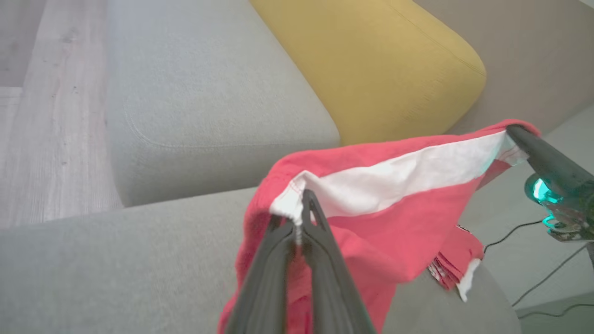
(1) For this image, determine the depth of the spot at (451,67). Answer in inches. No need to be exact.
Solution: 21 inches.
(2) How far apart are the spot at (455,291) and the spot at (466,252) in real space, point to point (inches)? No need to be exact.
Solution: ~3 inches
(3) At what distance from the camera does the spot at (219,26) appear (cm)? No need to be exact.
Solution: It's about 71 centimetres away.
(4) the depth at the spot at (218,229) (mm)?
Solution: 322 millimetres from the camera.
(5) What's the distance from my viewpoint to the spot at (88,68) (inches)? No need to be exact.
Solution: 34 inches or so.
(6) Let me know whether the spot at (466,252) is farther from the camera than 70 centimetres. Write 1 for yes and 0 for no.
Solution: 0
